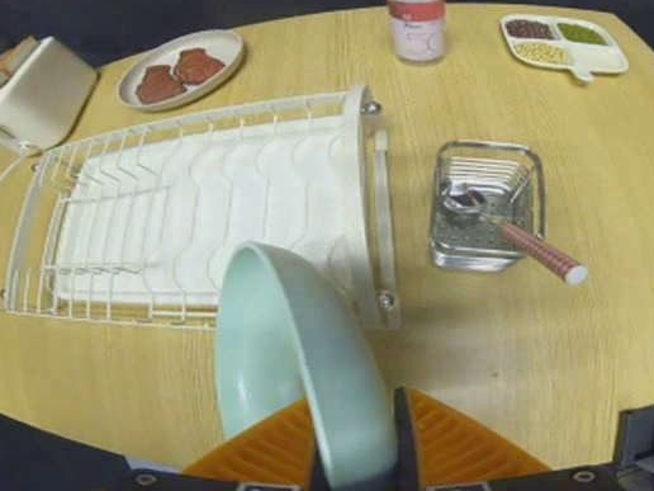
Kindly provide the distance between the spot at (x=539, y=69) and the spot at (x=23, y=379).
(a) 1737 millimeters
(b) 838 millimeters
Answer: (b) 838 millimeters
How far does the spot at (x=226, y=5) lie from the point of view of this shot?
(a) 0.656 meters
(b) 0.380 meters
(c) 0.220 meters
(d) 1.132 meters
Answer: (a) 0.656 meters
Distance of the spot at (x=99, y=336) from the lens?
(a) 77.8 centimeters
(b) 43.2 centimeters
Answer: (b) 43.2 centimeters
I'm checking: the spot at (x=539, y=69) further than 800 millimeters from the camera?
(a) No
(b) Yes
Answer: (a) No
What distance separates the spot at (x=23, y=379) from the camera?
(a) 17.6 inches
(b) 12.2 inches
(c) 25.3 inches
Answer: (a) 17.6 inches
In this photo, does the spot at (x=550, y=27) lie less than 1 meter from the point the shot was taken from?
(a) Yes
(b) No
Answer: (a) Yes
